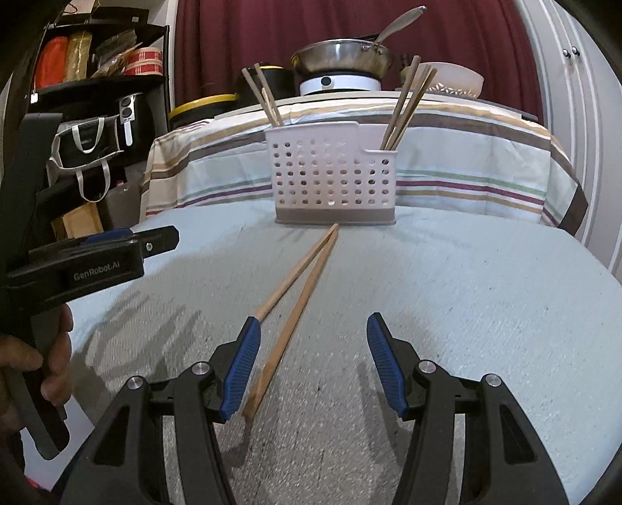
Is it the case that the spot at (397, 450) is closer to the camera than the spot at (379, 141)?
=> Yes
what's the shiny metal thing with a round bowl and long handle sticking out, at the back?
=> a metal pan or wok with a ladle
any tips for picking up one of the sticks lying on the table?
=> Close the fingers gently across the middle of one stick, keeping clear of the other one it touches.
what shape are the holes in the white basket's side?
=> small and round
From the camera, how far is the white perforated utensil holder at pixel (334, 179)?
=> About 308 millimeters from the camera.
